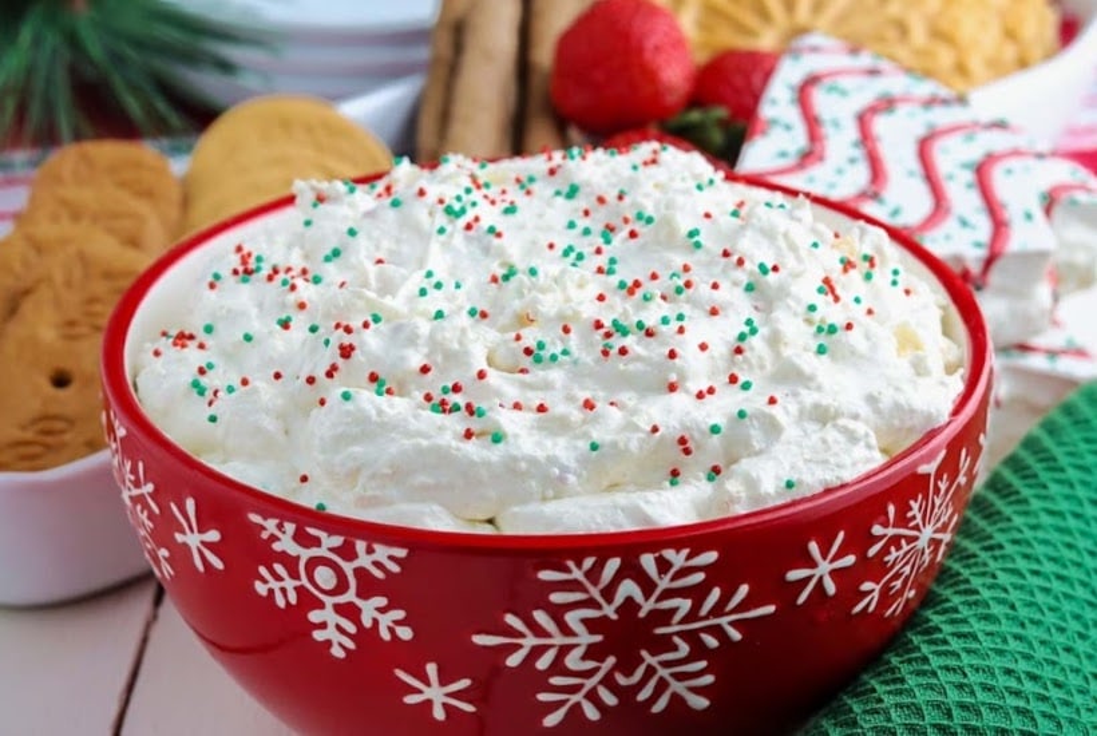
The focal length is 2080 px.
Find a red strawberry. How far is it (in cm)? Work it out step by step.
Location: (644, 138)
Edges: (602, 141), (696, 146)
Apparent size = sqrt((696 - 602)^2 + (146 - 141)^2) = 94 px
Real size ≈ 2.3 cm
Depth = focal length * real size / apparent size = 2080 * 2.3 / 94 = 50.9 cm
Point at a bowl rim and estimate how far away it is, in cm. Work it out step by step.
Location: (595, 538)
Edges: (107, 398), (970, 411)
Apparent size = sqrt((970 - 107)^2 + (411 - 398)^2) = 863 px
Real size ≈ 13.2 cm
Depth = focal length * real size / apparent size = 2080 * 13.2 / 863 = 31.8 cm
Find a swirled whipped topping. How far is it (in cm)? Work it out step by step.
Location: (550, 345)
Edges: (142, 352), (958, 345)
Apparent size = sqrt((958 - 142)^2 + (352 - 345)^2) = 816 px
Real size ≈ 12.9 cm
Depth = focal length * real size / apparent size = 2080 * 12.9 / 816 = 32.9 cm
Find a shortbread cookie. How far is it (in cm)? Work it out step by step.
Location: (273, 154)
Edges: (185, 181), (369, 133)
Apparent size = sqrt((369 - 185)^2 + (181 - 133)^2) = 190 px
Real size ≈ 4.6 cm
Depth = focal length * real size / apparent size = 2080 * 4.6 / 190 = 50.4 cm
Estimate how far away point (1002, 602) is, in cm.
34.7
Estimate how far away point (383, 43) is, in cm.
60.0
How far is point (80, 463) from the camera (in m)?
0.391
